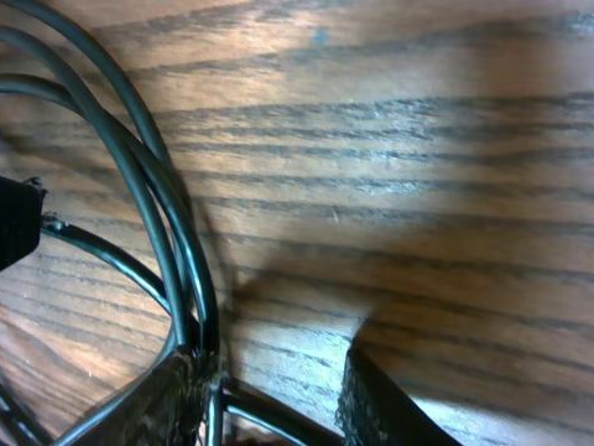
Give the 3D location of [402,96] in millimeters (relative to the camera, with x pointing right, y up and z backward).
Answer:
(20, 24, -76)

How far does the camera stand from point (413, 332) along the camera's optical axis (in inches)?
3.51

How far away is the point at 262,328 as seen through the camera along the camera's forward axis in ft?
0.339

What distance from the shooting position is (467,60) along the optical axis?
0.071 metres

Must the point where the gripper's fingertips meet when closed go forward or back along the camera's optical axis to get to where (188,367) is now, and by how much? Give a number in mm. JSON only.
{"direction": "back", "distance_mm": 18}

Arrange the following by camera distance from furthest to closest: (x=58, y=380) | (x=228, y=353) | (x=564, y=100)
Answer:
(x=58, y=380), (x=228, y=353), (x=564, y=100)

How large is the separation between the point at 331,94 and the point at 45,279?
114 millimetres

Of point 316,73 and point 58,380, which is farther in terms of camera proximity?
point 58,380

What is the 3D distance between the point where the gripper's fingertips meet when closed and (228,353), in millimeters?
21

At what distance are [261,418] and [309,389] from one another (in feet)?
0.056

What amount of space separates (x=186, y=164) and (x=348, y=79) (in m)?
0.044

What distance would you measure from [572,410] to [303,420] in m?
0.060

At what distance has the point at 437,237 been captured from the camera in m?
0.082

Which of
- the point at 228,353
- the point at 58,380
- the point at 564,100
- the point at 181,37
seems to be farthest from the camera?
the point at 58,380

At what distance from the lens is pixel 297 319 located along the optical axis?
9.9 cm

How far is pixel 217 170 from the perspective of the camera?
0.095 meters

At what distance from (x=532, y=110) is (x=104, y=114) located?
90 mm

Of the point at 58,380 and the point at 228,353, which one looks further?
the point at 58,380

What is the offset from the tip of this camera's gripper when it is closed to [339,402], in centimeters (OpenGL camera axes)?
(1.5, -1.0, -0.4)

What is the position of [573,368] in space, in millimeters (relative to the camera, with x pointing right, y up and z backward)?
(53, -28, -79)

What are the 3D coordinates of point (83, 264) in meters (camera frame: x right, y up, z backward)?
(-0.067, -0.013, -0.122)

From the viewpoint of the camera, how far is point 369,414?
0.235 feet

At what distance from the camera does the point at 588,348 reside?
0.254 feet

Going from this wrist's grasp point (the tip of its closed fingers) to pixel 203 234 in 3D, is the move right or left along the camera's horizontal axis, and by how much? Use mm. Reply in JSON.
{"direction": "left", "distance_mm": 19}

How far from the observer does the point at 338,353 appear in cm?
9.8

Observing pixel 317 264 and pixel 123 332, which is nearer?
pixel 317 264
